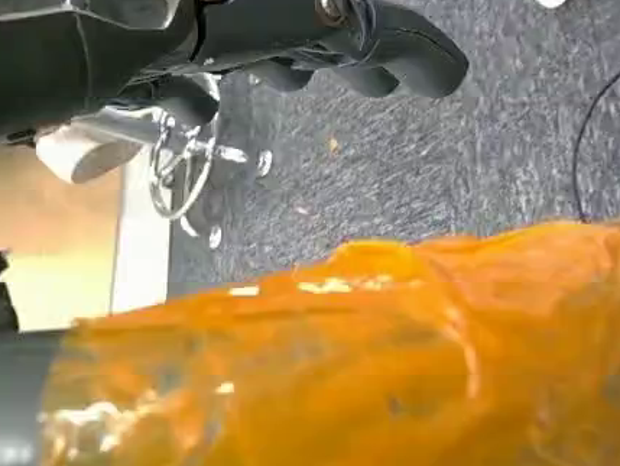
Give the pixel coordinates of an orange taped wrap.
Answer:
(389, 394)

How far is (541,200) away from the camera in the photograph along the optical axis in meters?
0.56

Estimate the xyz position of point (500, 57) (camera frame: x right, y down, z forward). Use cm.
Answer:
(18.6, -17.2, 61.2)

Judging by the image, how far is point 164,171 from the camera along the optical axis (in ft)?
3.36

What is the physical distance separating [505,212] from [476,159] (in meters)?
0.06

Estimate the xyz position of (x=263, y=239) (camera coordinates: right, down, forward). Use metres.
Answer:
(-0.066, 0.009, 0.873)

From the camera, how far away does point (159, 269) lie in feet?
3.42

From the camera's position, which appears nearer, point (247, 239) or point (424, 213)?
point (424, 213)

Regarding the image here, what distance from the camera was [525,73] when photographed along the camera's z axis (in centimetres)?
58.8

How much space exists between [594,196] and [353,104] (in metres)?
0.34

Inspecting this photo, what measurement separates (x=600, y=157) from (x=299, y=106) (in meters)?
0.44

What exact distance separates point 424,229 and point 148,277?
548 millimetres

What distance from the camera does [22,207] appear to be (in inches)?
37.54

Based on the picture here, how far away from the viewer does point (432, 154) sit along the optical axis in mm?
662

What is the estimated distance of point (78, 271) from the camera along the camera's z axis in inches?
38.20

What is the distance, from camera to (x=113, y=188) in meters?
1.04

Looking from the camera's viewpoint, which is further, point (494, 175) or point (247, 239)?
point (247, 239)
